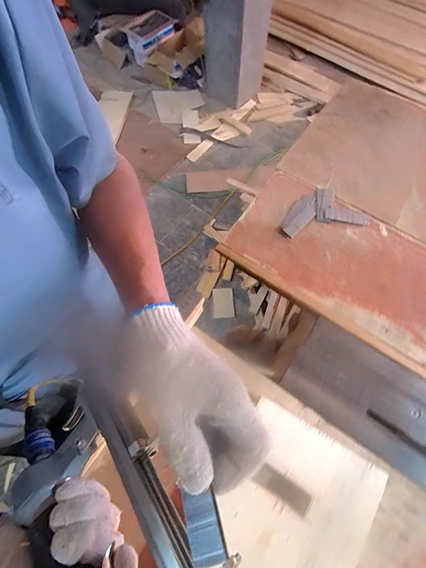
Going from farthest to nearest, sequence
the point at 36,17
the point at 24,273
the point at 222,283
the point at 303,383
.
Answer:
the point at 222,283 > the point at 303,383 > the point at 24,273 > the point at 36,17

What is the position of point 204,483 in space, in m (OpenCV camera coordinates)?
(-0.006, 0.135, 0.200)

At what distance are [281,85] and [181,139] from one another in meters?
0.88

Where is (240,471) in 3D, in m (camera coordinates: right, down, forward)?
(0.019, 0.131, 0.208)

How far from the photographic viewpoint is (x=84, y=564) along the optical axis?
0.736ft

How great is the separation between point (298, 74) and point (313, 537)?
8.256ft

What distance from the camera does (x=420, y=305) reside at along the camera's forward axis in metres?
0.55

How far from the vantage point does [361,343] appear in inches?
21.16

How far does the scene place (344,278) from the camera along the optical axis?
58.2 cm

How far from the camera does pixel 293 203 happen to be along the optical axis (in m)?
0.65

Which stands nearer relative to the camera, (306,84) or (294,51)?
(306,84)

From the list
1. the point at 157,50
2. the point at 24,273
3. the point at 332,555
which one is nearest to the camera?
the point at 24,273

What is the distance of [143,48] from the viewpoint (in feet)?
6.73

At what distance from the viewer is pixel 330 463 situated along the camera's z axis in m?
0.43

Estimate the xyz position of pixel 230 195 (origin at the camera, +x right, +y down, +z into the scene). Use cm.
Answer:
(9.8, -49.0, 165.1)

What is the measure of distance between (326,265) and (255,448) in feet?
1.50

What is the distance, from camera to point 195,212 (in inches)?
65.35

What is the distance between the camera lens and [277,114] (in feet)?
6.42

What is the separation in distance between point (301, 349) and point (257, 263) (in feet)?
0.60

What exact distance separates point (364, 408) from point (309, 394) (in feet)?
0.30

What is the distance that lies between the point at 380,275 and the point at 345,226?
123 mm

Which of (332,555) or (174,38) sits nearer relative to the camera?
(332,555)
